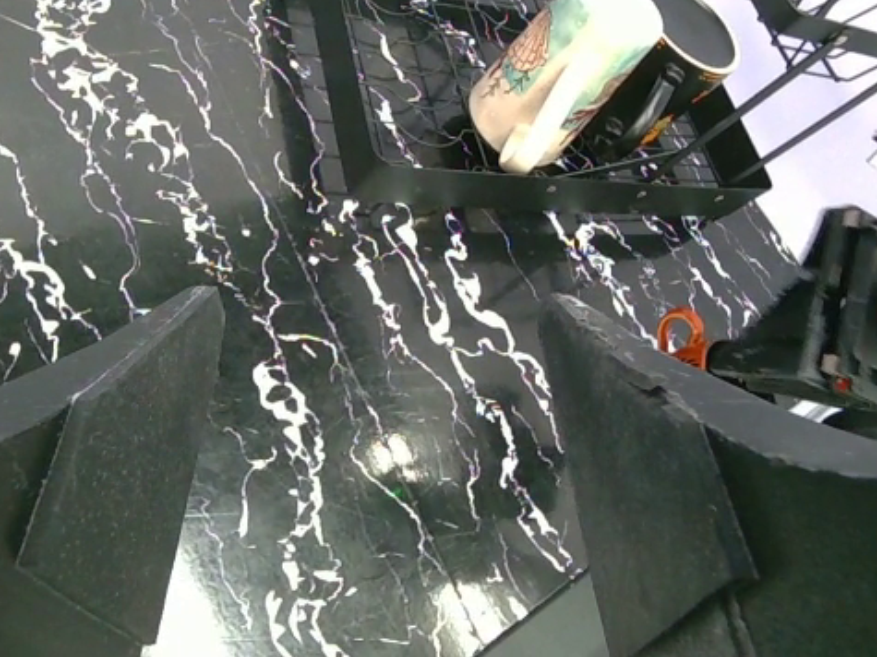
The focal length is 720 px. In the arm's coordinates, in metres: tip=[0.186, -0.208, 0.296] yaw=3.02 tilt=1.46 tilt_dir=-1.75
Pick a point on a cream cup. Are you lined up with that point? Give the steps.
Cream cup: at (564, 69)
Spot straight below the gripper: (155, 538)
Gap right in the picture ~ 0.208 m
Gap up in the picture ~ 0.306 m
Picture right, in the arm's axes = (cos(yaw), sin(yaw)) = (cos(3.02), sin(3.02)) = (-0.993, 0.121)
Picture up, in the arm's axes = (-sin(yaw), cos(yaw)) = (-0.121, -0.993)
Move = gap right * picture right + gap up * picture up = 0.208 * (-0.993, 0.121) + 0.306 * (-0.121, -0.993) = (-0.244, -0.279) m
New position = tip + move = (0.186, -0.208) + (-0.244, -0.279) = (-0.058, -0.487) m
Distance to move = sqrt((-0.244)**2 + (-0.279)**2) = 0.371 m
Lined up (within 0.02 m)? 0.371 >= 0.02, so no
